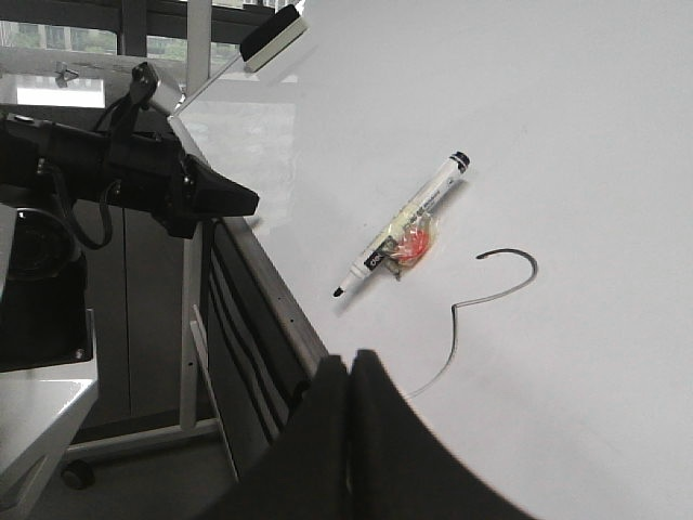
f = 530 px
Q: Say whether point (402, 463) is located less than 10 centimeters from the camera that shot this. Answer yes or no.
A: Yes
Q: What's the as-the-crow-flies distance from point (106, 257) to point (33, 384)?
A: 66.6 centimeters
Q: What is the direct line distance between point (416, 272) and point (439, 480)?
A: 30.4 centimeters
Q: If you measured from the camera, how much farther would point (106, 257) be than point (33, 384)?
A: 62.0 centimeters
